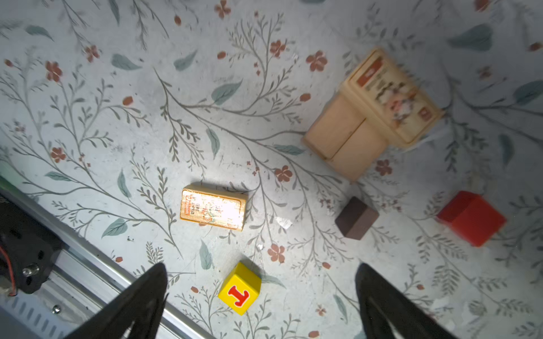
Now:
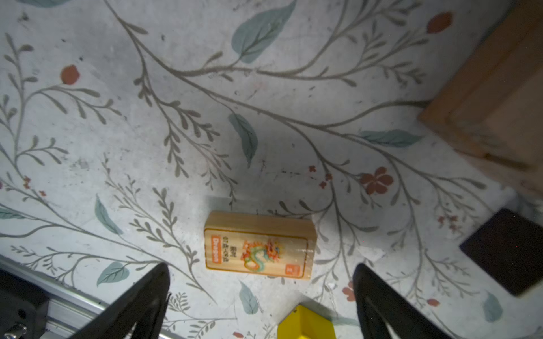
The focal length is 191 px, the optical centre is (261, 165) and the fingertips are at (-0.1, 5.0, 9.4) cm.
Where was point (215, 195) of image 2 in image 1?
[192, 174]
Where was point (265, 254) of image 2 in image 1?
[216, 210]
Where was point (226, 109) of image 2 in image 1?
[205, 126]
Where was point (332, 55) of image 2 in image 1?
[258, 106]
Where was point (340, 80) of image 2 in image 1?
[262, 118]
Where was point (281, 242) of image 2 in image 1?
[225, 202]
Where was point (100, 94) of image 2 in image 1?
[140, 111]
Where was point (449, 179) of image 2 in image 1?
[322, 175]
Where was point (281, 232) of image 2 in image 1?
[226, 196]
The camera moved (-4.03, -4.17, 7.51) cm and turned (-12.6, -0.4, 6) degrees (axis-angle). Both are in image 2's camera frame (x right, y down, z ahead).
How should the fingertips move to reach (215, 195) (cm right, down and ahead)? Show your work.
In image 1: (192, 174)
Lens distortion: small
Corrected for the turn = (192, 174) rotated by (12.6, 0.4, -6) degrees = (192, 139)
Parallax in y = 139 - 195 = -56 px
Pixels from centre = 139 - 165 = -26 px
Depth = (focal length * move down - pixels from centre * move ahead) / parallax = (191 * (-4.17) - (-26) * 7.51) / (-56) = (-796.47 - (-195.26)) / (-56) = -601.21 / (-56) = 10.7 cm
Right of the camera = (x - centre x) * depth / focal length = (215 - 261) * 10.7 / 191 = -2.6 cm
Down from the camera = (y - centre y) * depth / focal length = (195 - 165) * 10.7 / 191 = 1.7 cm
From the fingertips = (right, down, depth) - fingertips = (-2.6, 1.7, 10.7) - (-0.1, 5.0, 9.4) = (-2.5, -3.3, 1.3) cm
Would closing now pinch that exact spot? no
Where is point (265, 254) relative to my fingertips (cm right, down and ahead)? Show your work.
In image 1: (216, 210)
Lens distortion: small
Corrected for the turn = (216, 210) rotated by (12.6, 0.4, -6) degrees = (221, 171)
Parallax in y = 171 - 254 = -83 px
Pixels from centre = 171 - 165 = 6 px
Depth = (focal length * move down - pixels from centre * move ahead) / parallax = (191 * (-4.17) - 6 * 7.51) / (-83) = (-796.47 - 45.06) / (-83) = -841.53 / (-83) = 10.1 cm
Right of the camera ~ 0.2 cm
Down from the camera ~ 4.4 cm
From the fingertips = (right, down, depth) - fingertips = (0.2, 4.4, 10.1) - (-0.1, 5.0, 9.4) = (0.3, -0.6, 0.7) cm
Would closing now pinch that exact spot? maybe
